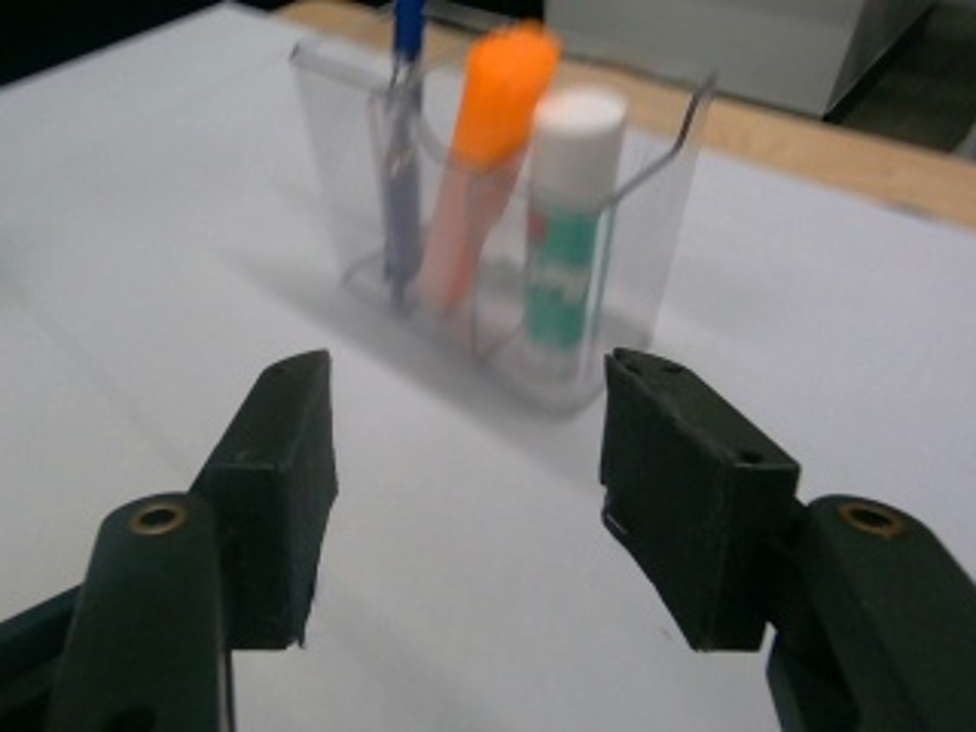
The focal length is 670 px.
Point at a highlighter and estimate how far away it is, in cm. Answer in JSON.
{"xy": [513, 56], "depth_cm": 19.5}
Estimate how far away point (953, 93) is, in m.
1.607
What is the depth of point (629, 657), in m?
0.176
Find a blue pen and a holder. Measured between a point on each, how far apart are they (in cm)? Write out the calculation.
Blue pen: at (401, 129), depth ≈ 20.6 cm
Holder: at (547, 303), depth ≈ 20.9 cm
Gap across the image ≈ 7.1 cm
Depth gap = 20.9 − 20.6 = 0.3 cm
Straight-line distance = √(gap across the image² + depth gap²) = √(7.1² + 0.3²) = 7.1 cm
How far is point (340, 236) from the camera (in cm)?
27.8
